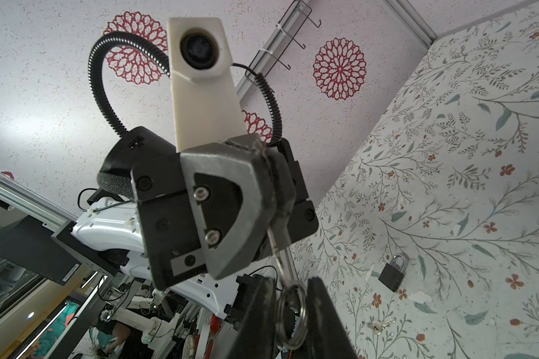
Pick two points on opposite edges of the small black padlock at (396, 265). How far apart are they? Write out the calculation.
Actual size ≈ 5.2 cm
Opposite edges: (386, 286), (402, 254)
Apparent size = sqrt((402 - 386)^2 + (286 - 254)^2) = 36 px
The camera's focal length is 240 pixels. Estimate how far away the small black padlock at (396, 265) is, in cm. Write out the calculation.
Depth = focal length * actual size / apparent size = 240 * 5.2 / 36 = 34.7 cm
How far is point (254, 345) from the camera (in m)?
0.062
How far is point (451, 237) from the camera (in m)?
0.327
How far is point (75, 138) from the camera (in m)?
0.641
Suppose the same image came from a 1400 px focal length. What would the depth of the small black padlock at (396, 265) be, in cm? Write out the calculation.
Depth = focal length * actual size / apparent size = 1400 * 5.2 / 36 = 202.2 cm
